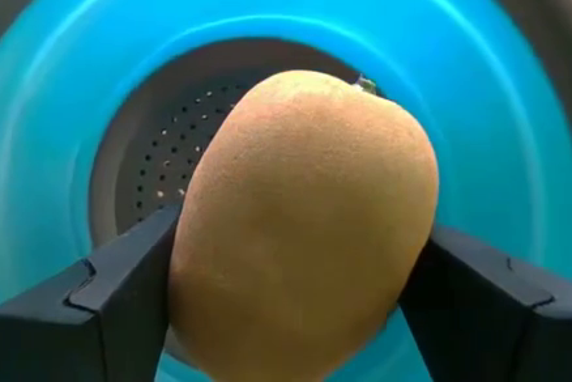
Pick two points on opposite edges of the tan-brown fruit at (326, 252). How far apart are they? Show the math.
Real size ≈ 4.4 cm
Edge pixels: (190, 185), (402, 289)
Size in pixels = √((402 - 190)² + (289 - 185)²) = 236 px
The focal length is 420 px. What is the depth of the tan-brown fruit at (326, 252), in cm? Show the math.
Distance = focal length × real size / size in pixels = 420 × 4.4 / 236 = 7.8 cm
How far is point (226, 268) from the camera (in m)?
0.075
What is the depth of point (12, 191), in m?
0.123
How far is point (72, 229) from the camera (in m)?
0.143
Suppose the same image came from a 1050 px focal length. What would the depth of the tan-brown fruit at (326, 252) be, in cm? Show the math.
Distance = focal length × real size / size in pixels = 1050 × 4.4 / 236 = 19.6 cm
